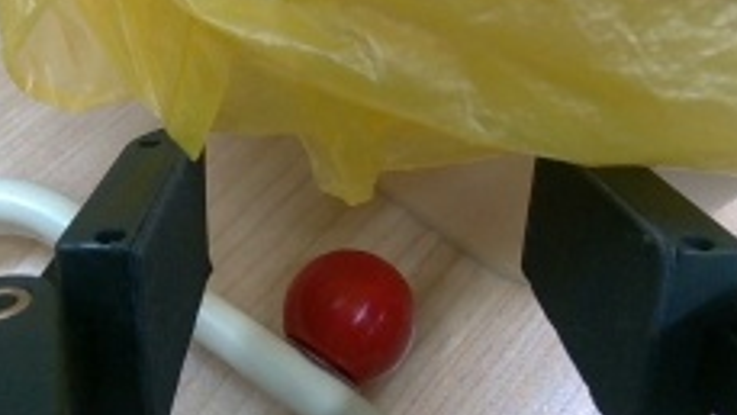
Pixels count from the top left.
[INFO] measured depth of the red ball: 0.128 meters
[INFO] the red ball width: 0.024 meters
[INFO] lens-to-yellow plastic bag distance: 0.067 meters
